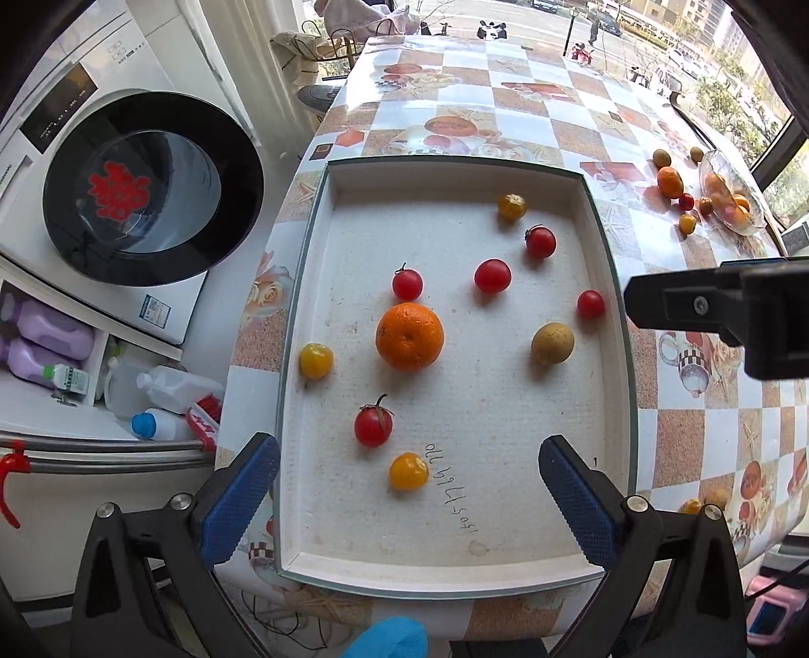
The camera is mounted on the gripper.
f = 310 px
Q1. In the sentence 'the orange located at column 408, row 330 is ___ than the yellow tomato located at column 316, row 359', which word makes the sentence true, smaller or bigger?
A1. bigger

Q2. True or false: the orange located at column 408, row 330 is not smaller than the yellow tomato located at column 316, row 359 in real life?
A2. true

